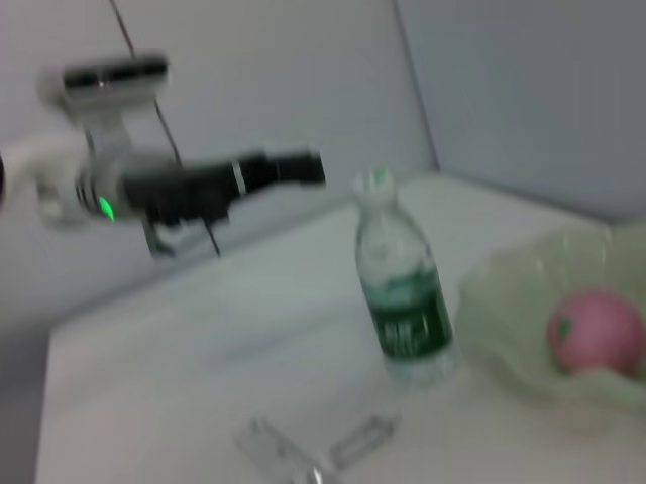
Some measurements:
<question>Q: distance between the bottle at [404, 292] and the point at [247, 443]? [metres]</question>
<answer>0.171 m or so.</answer>
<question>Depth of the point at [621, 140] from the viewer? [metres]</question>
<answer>Its depth is about 0.593 m.</answer>
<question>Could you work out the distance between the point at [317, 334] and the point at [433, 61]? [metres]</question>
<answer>It comes to 0.432 m.</answer>
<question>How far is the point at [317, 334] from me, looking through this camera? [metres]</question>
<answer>0.600 m.</answer>
